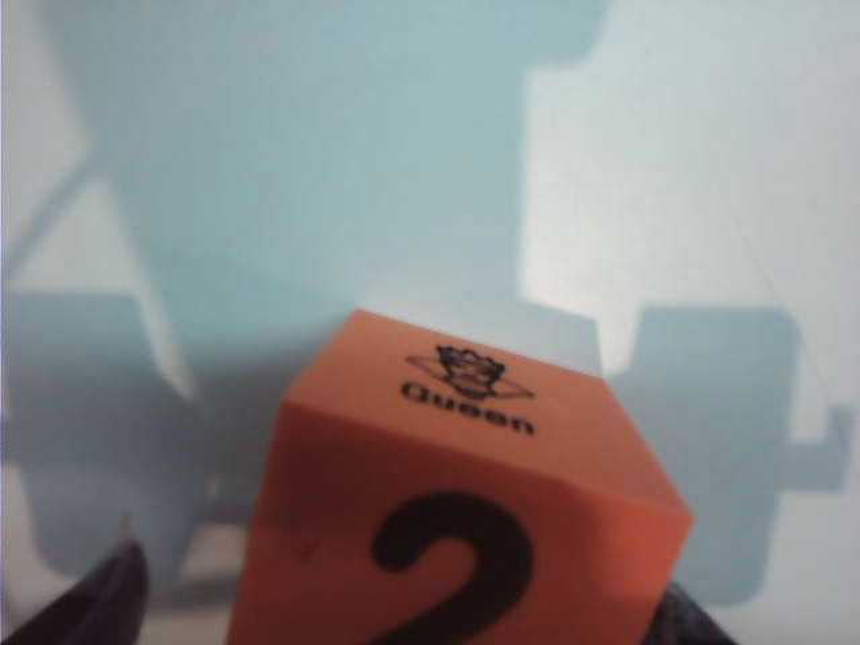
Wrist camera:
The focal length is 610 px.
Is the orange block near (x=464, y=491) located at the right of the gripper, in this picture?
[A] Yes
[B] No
A
